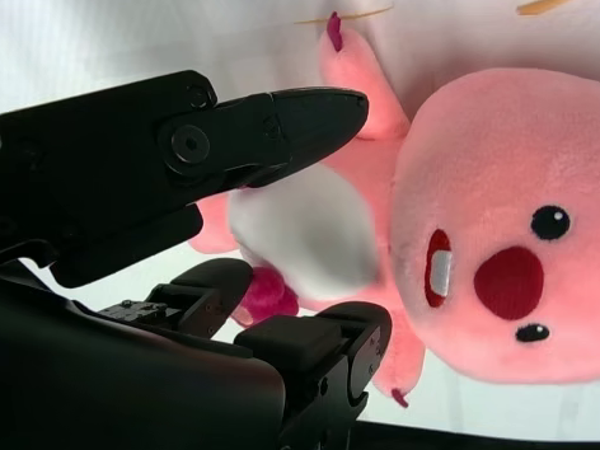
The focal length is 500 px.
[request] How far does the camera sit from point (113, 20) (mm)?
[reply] Depth: 221 millimetres.
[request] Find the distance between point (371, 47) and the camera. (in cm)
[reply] Around 20.1 centimetres.
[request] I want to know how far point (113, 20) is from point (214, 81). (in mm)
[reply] About 49 millimetres apart.
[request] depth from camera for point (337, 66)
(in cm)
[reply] Approximately 18.8 centimetres.
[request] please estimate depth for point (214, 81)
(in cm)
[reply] Looks like 23.1 centimetres.
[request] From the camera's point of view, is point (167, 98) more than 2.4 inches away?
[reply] Yep.
